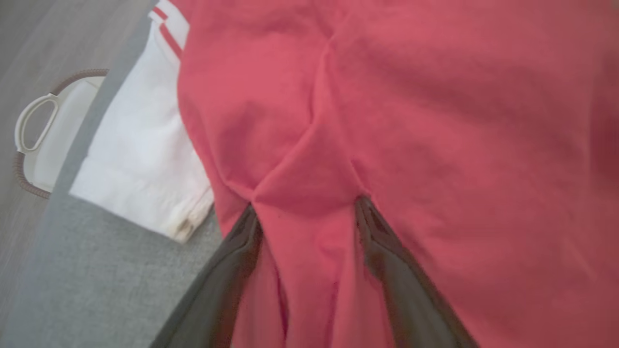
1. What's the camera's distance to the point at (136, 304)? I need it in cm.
9.7 cm
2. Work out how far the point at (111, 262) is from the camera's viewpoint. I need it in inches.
4.1 in
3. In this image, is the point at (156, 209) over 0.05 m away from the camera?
yes
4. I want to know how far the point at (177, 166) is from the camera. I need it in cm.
11.8 cm
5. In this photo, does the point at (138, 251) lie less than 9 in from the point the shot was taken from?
yes
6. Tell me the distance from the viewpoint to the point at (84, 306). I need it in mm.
101 mm
